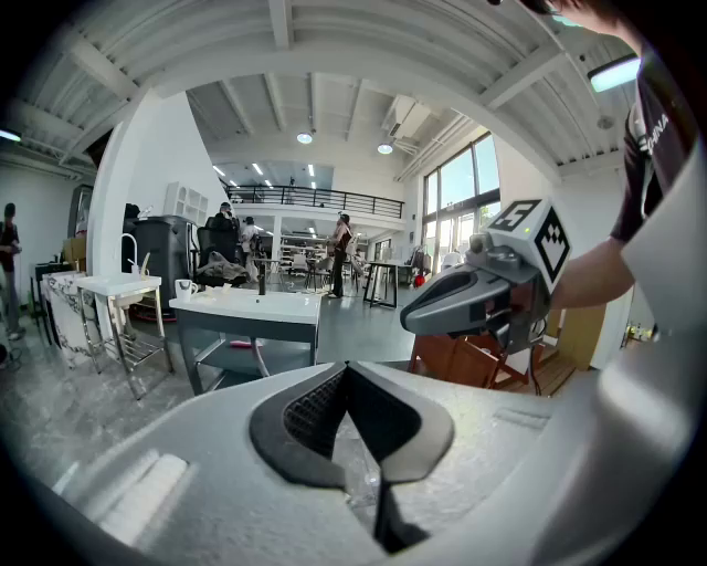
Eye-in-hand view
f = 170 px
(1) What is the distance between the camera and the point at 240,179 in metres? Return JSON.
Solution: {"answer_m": 5.73}
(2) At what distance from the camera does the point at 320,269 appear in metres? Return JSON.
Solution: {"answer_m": 3.83}
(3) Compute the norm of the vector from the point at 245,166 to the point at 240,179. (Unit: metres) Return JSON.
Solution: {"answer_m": 0.61}
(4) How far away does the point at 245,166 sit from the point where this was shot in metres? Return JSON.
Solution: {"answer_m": 5.49}
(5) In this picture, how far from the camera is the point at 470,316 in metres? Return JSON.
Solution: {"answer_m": 0.13}
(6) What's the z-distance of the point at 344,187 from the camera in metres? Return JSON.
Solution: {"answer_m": 6.29}
